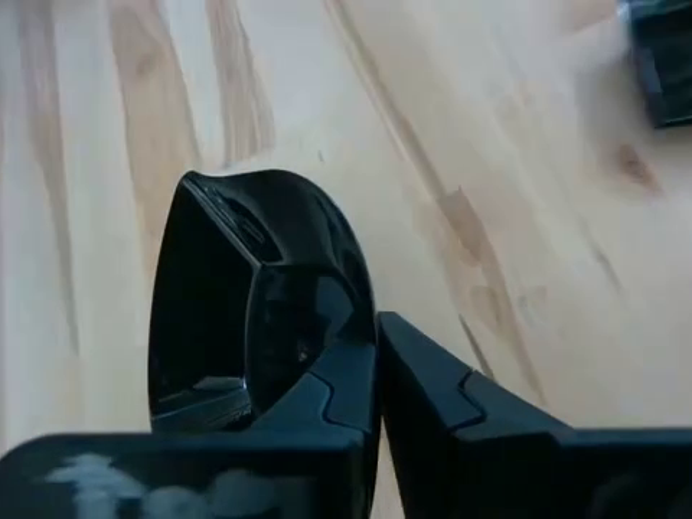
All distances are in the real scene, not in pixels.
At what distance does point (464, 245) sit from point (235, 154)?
12.5cm

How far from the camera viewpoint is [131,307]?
228mm

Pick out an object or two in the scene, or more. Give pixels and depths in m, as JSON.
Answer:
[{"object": "dark rounded mini plate", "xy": [244, 309], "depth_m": 0.136}]

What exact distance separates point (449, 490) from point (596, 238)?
5.74 inches

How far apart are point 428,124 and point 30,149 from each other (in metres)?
0.249

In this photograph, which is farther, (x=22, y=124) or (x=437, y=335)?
(x=22, y=124)

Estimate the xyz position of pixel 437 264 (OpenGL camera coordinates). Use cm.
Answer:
(3.7, -0.2, -19.1)

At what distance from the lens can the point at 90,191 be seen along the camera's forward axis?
0.864 ft

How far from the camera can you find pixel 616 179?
0.594 ft

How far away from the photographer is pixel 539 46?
0.686 ft

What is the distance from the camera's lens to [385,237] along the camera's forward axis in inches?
7.93

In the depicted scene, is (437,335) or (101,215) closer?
(437,335)

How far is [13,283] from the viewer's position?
0.257 metres

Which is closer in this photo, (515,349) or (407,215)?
(515,349)

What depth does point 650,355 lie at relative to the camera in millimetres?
159

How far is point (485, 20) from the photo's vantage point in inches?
8.75

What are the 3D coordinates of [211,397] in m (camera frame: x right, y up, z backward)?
(-0.039, -0.039, -0.134)

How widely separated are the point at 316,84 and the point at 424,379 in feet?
0.659
